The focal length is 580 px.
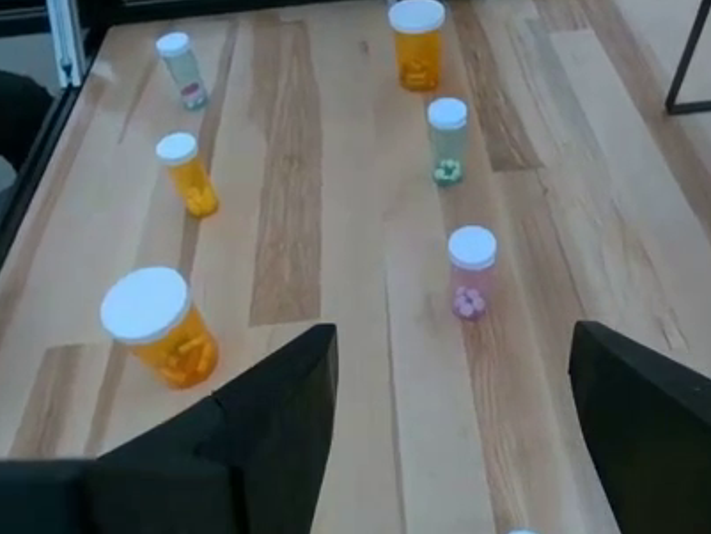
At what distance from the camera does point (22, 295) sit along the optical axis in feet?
1.365

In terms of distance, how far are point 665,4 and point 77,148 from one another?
0.575 metres

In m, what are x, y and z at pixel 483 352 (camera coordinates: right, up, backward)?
(0.077, -0.051, -0.343)

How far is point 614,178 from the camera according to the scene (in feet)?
1.353

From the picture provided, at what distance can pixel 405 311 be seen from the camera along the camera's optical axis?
14.50 inches

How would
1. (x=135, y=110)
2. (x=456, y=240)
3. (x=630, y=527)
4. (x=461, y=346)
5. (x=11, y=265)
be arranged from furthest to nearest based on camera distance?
(x=135, y=110)
(x=11, y=265)
(x=461, y=346)
(x=456, y=240)
(x=630, y=527)

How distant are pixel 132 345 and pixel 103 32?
46.1 centimetres

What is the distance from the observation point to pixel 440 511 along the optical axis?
0.292 metres

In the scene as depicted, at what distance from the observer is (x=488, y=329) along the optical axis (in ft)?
1.154

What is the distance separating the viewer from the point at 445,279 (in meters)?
0.378

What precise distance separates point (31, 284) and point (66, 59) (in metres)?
0.264

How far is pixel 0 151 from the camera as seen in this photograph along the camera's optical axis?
1.809ft

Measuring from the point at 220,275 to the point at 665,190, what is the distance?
1.059 feet

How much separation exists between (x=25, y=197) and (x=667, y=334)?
482 millimetres

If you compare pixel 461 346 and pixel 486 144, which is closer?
pixel 461 346

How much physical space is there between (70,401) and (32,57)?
428mm

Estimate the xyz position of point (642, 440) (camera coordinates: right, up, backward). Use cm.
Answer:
(4.0, -2.4, -7.7)

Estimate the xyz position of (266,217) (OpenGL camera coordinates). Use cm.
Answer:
(-6.5, 3.7, -43.3)

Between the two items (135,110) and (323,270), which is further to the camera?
(135,110)

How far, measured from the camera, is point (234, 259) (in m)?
0.413

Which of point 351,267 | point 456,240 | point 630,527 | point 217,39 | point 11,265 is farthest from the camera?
point 217,39

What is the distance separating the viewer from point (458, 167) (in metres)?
0.423
